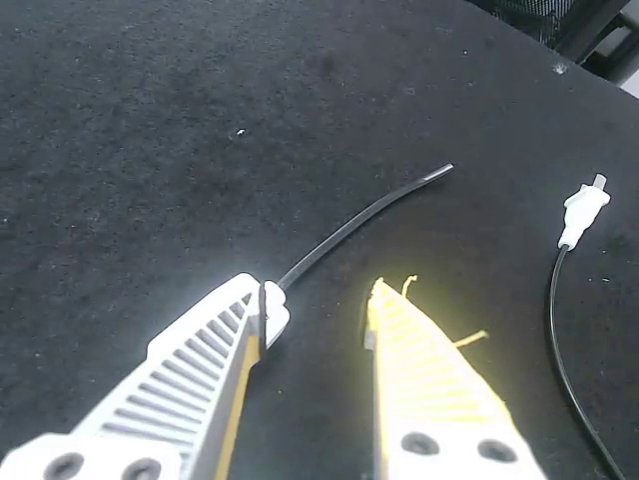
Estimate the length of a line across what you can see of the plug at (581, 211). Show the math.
Actual size ≈ 1.9 cm
Edge pixels: (566, 200), (593, 220)
Size in the image = sqrt((593 - 566)^2 + (220 - 200)^2) = 34 px
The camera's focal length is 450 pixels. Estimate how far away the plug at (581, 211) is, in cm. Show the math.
Distance = focal length * actual size / size in the image = 450 * 1.9 / 34 = 25.1 cm
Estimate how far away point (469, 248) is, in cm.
24.4
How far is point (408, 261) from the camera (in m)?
0.22
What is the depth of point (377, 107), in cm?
26.0
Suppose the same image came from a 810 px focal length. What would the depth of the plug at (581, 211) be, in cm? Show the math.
Distance = focal length * actual size / size in the image = 810 * 1.9 / 34 = 45.3 cm
